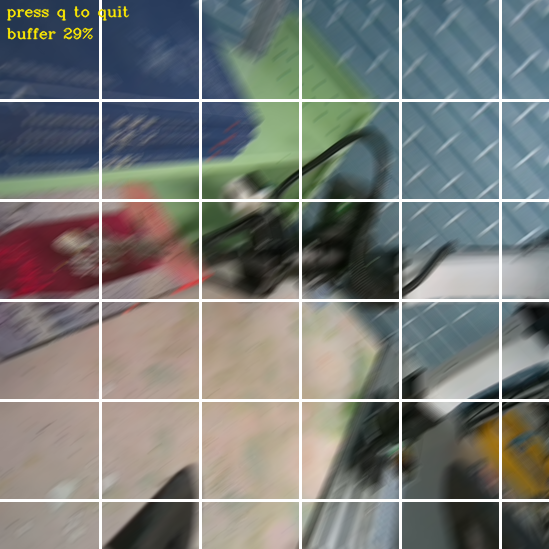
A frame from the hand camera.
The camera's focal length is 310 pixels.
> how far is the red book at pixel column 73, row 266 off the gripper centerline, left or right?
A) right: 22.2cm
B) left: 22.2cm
B
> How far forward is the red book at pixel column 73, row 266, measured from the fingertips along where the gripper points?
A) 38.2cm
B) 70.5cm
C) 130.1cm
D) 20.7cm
D
